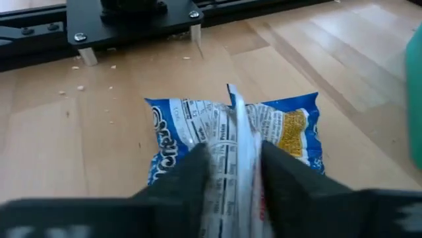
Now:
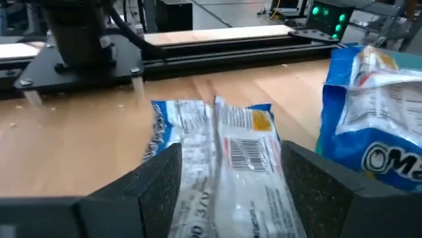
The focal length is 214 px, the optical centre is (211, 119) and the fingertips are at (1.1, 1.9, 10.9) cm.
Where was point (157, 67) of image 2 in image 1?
[211, 11]
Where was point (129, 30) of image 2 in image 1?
out of view
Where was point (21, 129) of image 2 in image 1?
[90, 92]
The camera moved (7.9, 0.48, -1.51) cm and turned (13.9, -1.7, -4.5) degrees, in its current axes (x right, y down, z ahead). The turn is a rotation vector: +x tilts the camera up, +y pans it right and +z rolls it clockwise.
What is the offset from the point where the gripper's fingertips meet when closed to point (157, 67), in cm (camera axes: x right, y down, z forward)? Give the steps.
Match in image 1: (211, 11)
Lens distortion: small
Corrected for the turn = (211, 11) rotated by (-13.9, 1.7, 4.5) degrees = (223, 70)
Parallax in x = 223 - 157 = 66 px
Pixels from centre = 223 - 211 = 12 px
Depth = (focal length × move right - pixels from centre × move ahead) / parallax = (214 × 7.9 - 12 × (-1.51)) / 66 = (1690.6 - (-18.12)) / 66 = 1708.72 / 66 = 25.9 cm
Right of the camera = (x - centre x) × depth / focal length = (157 - 211) × 25.9 / 214 = -6.5 cm
Down from the camera = (y - centre y) × depth / focal length = (67 - 119) × 25.9 / 214 = -6.3 cm
From the fingertips = (right, down, depth) - fingertips = (-6.5, -6.3, 25.9) - (1.1, 1.9, 10.9) = (-7.6, -8.2, 15.0) cm
Between the fingers? no
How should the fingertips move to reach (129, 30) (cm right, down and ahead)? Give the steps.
Match in image 1: out of view, so can't triangulate
Depth by eye ≈ 25.4 cm
Right of the camera ≈ -9.9 cm
Down from the camera ≈ -10.7 cm
From the fingertips = (right, down, depth) - fingertips = (-9.9, -10.7, 25.4) - (1.1, 1.9, 10.9) = (-11.0, -12.6, 14.5) cm
Between the fingers? no
